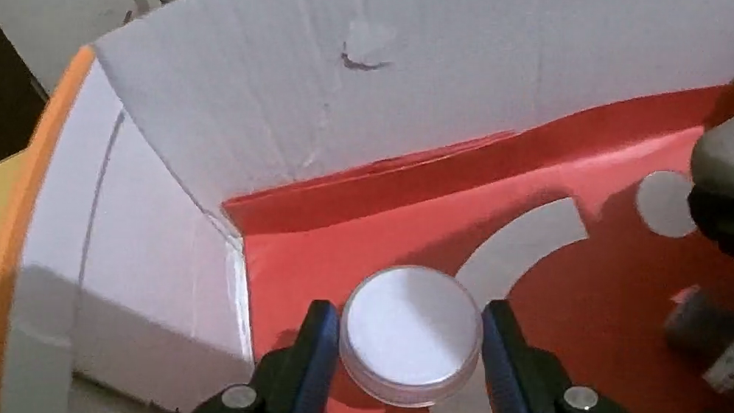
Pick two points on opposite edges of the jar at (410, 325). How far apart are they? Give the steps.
True size ≈ 4.0 cm
Edge pixels: (410, 265), (410, 408)
Apparent size = 408 - 265 = 143 px
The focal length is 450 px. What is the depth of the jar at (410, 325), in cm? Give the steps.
Distance = focal length · true size / apparent size = 450 · 4.0 / 143 = 12.6 cm
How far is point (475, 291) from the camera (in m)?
0.163
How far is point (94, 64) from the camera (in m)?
0.100
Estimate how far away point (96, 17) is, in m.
0.987
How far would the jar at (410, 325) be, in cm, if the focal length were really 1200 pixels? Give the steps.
Distance = focal length · true size / apparent size = 1200 · 4.0 / 143 = 33.6 cm
